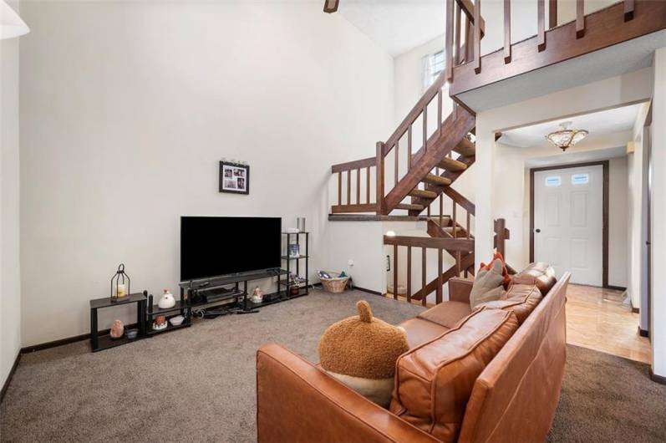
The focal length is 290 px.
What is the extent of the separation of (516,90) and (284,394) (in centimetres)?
297

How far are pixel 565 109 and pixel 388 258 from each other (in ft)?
8.41

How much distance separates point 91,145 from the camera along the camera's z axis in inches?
103

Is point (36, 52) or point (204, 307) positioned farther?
point (204, 307)

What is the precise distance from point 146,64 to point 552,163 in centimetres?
626

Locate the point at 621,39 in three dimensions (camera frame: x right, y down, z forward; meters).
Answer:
(1.86, -1.17, 1.85)

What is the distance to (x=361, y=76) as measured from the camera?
5473mm

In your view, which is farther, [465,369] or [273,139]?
[273,139]

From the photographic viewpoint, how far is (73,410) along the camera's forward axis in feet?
5.32

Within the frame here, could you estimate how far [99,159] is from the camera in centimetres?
264

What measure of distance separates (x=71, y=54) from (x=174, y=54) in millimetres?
899

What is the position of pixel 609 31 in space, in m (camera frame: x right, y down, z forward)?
(1.81, -1.25, 1.88)

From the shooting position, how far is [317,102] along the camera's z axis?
4.60 metres

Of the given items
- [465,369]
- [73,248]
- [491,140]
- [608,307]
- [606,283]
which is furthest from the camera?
[606,283]

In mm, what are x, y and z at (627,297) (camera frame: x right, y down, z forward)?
(3942, 1011, 3826)

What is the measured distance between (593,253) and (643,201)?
2.48m

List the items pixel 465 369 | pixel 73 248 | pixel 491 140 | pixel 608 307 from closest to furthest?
pixel 465 369, pixel 73 248, pixel 491 140, pixel 608 307

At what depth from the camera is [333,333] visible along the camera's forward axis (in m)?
0.93

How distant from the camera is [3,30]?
4.32 feet

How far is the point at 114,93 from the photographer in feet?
8.93

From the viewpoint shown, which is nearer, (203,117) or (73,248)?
(73,248)

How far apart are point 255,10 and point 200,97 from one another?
151 centimetres

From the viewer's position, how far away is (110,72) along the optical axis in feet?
8.87
